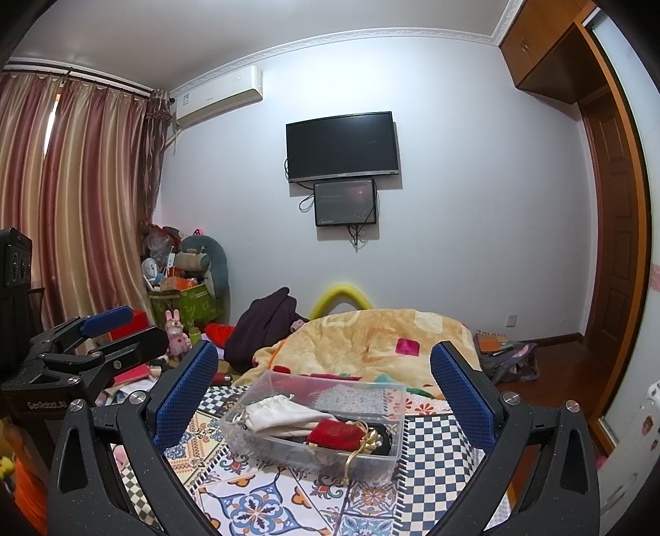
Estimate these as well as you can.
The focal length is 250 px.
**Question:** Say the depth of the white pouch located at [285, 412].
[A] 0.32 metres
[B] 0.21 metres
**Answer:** A

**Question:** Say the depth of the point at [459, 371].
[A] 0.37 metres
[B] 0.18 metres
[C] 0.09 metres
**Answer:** C

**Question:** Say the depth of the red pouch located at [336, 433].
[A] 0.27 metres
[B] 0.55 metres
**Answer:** A

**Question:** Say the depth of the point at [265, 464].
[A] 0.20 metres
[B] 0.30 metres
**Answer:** B

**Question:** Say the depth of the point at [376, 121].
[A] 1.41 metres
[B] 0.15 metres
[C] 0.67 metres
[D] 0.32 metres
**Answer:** A

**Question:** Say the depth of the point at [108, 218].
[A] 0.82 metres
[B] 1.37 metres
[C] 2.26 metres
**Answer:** B

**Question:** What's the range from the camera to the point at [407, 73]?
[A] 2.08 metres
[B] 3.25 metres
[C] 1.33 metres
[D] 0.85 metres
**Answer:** C

